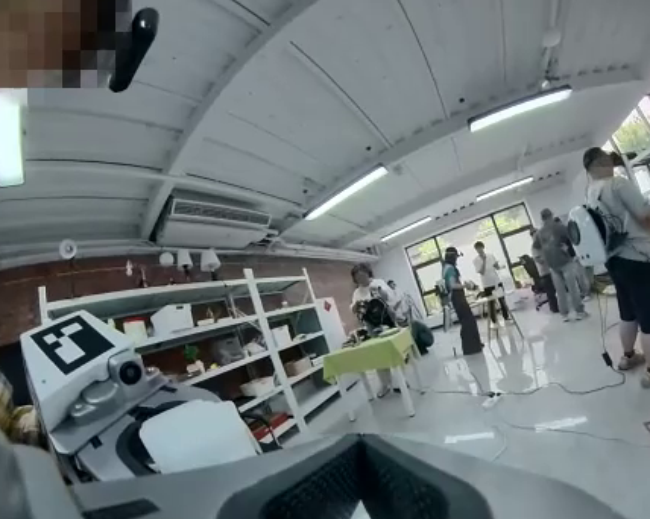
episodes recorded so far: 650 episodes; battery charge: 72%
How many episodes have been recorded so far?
So far, 650 episodes have been recorded.

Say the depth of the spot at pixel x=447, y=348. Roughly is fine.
It's roughly 11 ft from the lens.

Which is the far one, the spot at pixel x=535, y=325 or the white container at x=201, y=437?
Probably the spot at pixel x=535, y=325.

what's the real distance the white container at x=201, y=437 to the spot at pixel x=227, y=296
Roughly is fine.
roughly 9 ft

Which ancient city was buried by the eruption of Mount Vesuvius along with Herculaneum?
Pompeii

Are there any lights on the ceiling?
Yes, there are several long lights on the ceiling.

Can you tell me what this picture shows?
It shows a tilted, wide-angle view of a bright indoor workspace with shelves along a brick wall, a covered table, several people standing around and some robotic equipment in the foreground.

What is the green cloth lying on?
The green cloth is on a table with pale legs.

